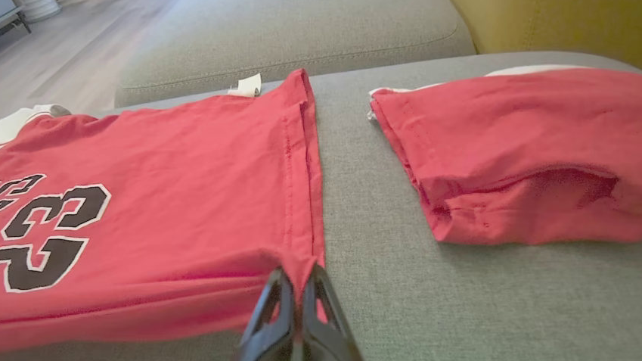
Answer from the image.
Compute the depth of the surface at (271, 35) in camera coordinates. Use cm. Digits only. 57.6
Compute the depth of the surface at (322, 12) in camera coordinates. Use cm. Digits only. 60.0
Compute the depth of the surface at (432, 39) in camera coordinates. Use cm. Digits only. 54.7
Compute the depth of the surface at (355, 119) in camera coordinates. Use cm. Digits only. 30.7
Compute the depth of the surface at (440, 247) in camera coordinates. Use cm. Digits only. 19.8
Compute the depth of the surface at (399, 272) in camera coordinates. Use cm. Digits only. 18.8
